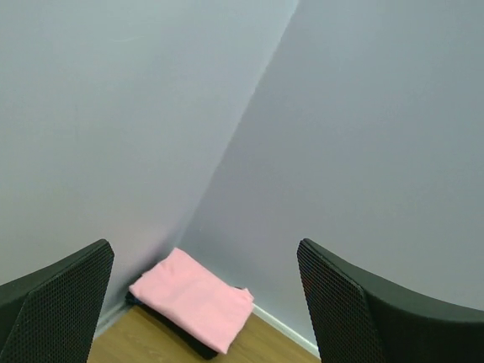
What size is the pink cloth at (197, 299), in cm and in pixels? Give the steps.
Real span ~ 24.6 cm
Endpoints: (150, 269), (241, 327)
Apparent span = sqrt((241 - 150)**2 + (327 - 269)**2) = 108 px
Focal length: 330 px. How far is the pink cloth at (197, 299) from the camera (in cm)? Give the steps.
Depth = focal length * real span / apparent span = 330 * 24.6 / 108 = 75.2 cm
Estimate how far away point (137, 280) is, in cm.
78.5
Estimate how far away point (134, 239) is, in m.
0.66
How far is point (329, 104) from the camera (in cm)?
75.4
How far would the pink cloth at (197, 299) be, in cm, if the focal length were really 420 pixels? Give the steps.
Depth = focal length * real span / apparent span = 420 * 24.6 / 108 = 95.7 cm
